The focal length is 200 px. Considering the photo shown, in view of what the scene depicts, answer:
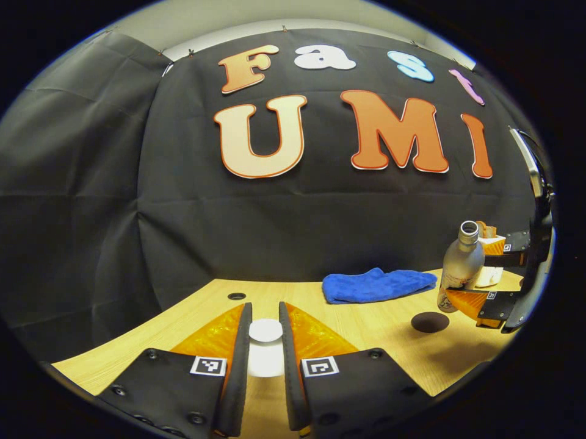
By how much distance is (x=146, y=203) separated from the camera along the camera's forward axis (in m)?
0.583

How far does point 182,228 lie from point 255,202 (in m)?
0.294

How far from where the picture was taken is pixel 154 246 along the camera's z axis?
1.960 feet

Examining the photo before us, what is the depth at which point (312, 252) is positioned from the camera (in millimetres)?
629

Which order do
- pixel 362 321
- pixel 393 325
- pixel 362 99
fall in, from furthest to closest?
pixel 362 99, pixel 362 321, pixel 393 325

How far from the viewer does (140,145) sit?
0.549 m

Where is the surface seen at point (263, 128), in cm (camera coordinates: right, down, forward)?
(-8.9, -35.3, 59.4)

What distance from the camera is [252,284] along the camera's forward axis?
63.2cm

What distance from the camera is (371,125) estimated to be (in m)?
0.534

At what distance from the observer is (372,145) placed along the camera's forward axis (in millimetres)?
545

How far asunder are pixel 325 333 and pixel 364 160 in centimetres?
58.0

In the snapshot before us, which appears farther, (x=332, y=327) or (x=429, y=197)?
(x=429, y=197)

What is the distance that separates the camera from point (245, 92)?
1.901 ft

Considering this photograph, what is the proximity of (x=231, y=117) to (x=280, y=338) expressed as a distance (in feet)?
2.428

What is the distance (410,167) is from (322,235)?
1.309ft

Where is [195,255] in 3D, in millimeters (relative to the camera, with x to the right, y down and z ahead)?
(-359, 154, 645)

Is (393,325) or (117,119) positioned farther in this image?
(117,119)

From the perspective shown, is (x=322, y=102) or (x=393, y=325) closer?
(x=393, y=325)

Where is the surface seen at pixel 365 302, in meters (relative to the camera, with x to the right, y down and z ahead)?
(0.199, 0.243, 0.449)

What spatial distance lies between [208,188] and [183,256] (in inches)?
12.10

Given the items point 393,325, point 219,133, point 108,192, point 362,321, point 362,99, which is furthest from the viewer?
point 219,133

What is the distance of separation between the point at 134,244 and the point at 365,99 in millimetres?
1019

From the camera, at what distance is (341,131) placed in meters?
0.560
